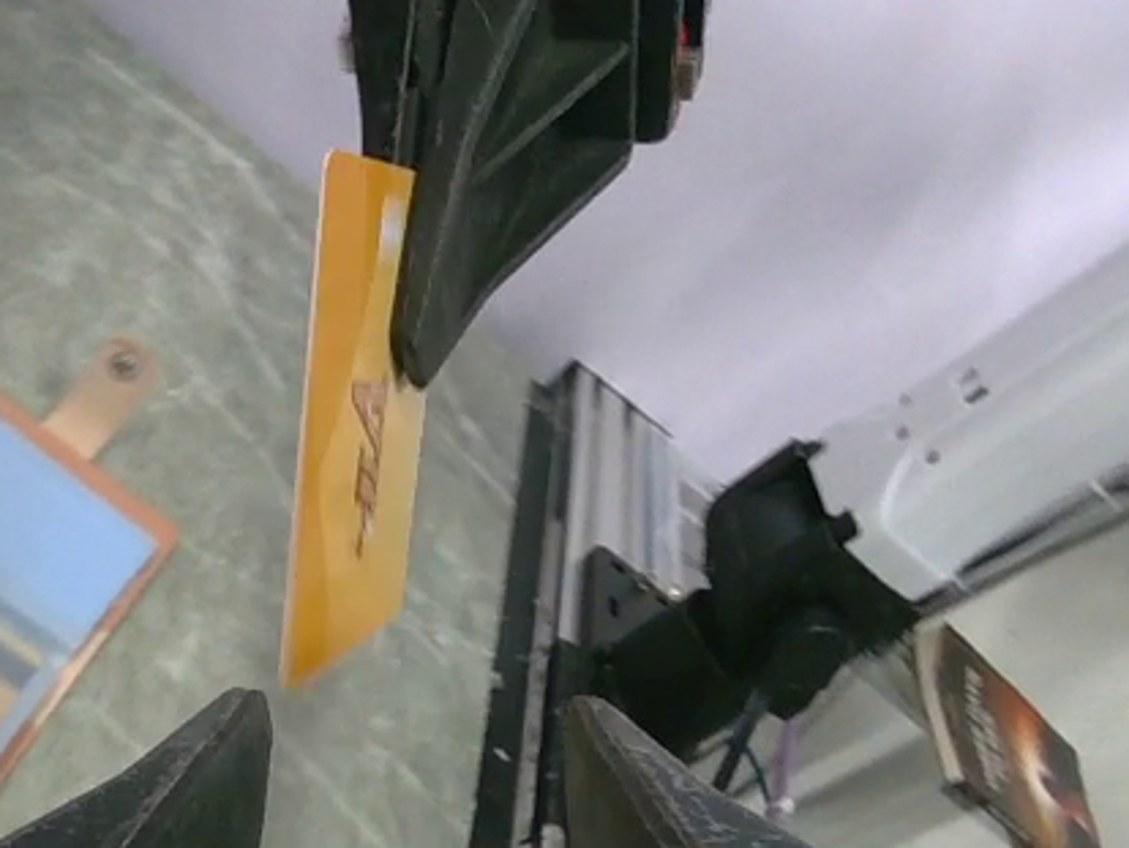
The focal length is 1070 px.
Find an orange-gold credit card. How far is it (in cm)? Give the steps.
Location: (358, 407)
Opposite edges: (342, 654), (385, 166)
Size in pixels = √((385 − 342)² + (654 − 166)²) = 490 px
Real size ≈ 8.1 cm
Distance = focal length × real size / size in pixels = 1070 × 8.1 / 490 = 17.7 cm
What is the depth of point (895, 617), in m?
0.42
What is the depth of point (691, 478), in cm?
74.7
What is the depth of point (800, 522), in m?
0.42
